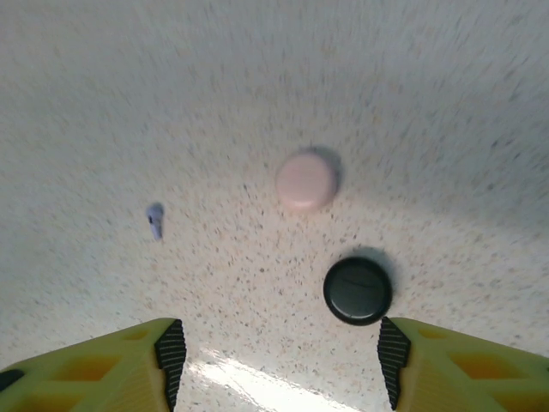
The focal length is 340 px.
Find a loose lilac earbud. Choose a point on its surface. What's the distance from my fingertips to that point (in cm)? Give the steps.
Where the fingertips would meet: pixel (280, 334), depth ~ 9.3 cm
Loose lilac earbud: pixel (155, 220), depth ~ 31.6 cm
Forward = object depth - fingertip depth = 31.6 - 9.3 = 22.3 cm
Right of the fingertips ~ -11.4 cm
Down from the fingertips ~ -2.5 cm
Distance = sqrt(forward**2 + right**2 + down**2) = sqrt(22.3**2 + (-11.4)**2 + (-2.5)**2) = 25.2 cm
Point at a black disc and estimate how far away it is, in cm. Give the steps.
Location: (358, 291)
Edges: (323, 291), (392, 291)
Span in the image = 392 - 323 = 69 px
Physical span ~ 4.7 cm
Distance from the camera = focal length * physical span / span in the image = 340 * 4.7 / 69 = 23.2 cm
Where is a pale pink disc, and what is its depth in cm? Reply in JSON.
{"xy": [305, 180], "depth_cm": 26.1}
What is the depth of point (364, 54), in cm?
28.2
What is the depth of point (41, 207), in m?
0.381
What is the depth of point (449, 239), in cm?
23.8
